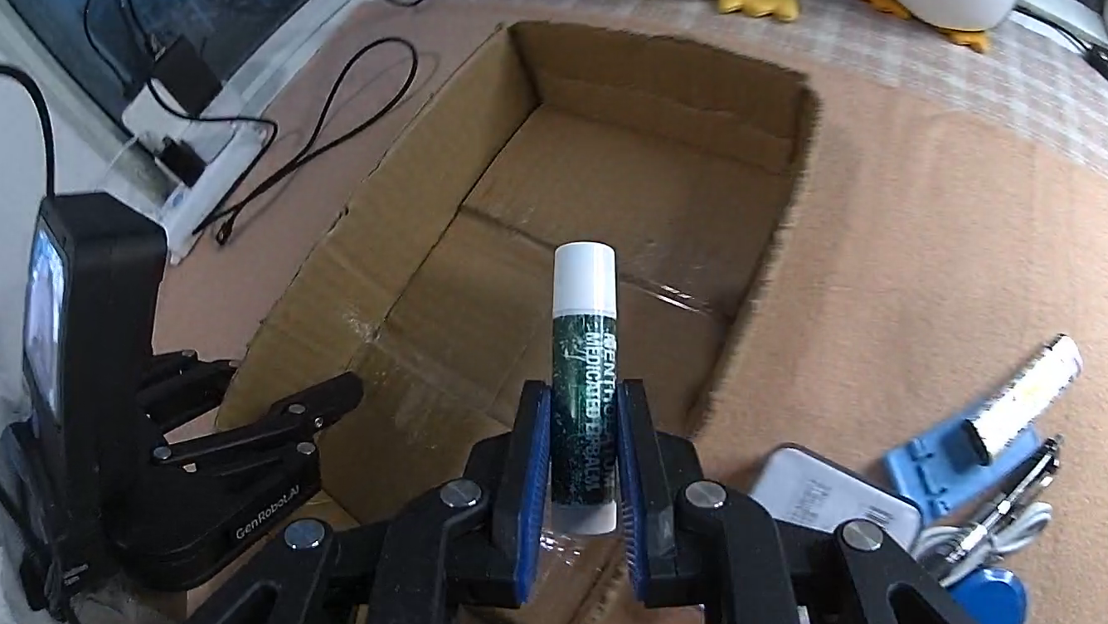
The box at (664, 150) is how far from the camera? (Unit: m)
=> 0.261
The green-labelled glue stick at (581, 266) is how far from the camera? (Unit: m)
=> 0.128
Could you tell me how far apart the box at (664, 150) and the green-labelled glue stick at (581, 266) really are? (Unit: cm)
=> 15.2
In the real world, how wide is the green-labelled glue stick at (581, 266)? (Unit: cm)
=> 1.5
